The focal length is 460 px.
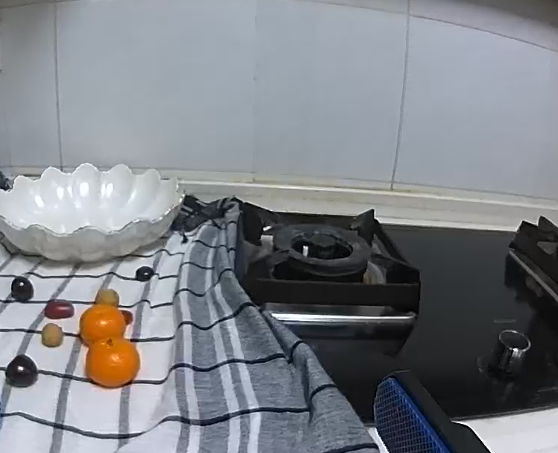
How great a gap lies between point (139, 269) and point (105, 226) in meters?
0.16

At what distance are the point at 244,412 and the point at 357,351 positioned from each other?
0.15 meters

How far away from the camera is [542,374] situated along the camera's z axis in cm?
41.9

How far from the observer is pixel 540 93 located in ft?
2.54

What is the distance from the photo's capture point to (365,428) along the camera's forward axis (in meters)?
0.34

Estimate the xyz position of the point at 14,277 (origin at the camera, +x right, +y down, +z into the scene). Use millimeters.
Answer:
(-324, 63, 498)

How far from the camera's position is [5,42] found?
2.123ft

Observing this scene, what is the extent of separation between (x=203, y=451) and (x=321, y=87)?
1.967 feet

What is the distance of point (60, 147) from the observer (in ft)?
2.40

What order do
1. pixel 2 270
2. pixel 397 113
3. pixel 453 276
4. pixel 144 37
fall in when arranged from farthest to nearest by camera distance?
pixel 397 113 → pixel 144 37 → pixel 453 276 → pixel 2 270

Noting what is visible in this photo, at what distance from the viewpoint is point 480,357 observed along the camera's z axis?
44.5cm

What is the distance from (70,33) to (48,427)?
24.59 inches

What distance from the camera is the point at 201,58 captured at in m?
0.70

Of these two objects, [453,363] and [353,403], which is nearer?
[353,403]

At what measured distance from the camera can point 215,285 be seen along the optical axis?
1.612ft

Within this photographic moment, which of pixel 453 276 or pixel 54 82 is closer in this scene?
pixel 453 276

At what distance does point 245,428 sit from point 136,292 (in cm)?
24.3

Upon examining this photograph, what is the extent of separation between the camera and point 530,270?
63.7 cm

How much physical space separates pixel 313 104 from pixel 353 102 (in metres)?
0.07

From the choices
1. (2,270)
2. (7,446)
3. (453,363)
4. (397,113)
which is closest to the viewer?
(7,446)

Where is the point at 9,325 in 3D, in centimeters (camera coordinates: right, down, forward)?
(-27.6, 10.4, 40.9)

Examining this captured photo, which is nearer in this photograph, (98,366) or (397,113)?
(98,366)

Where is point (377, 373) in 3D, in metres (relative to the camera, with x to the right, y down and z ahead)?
(0.097, 0.137, 0.416)
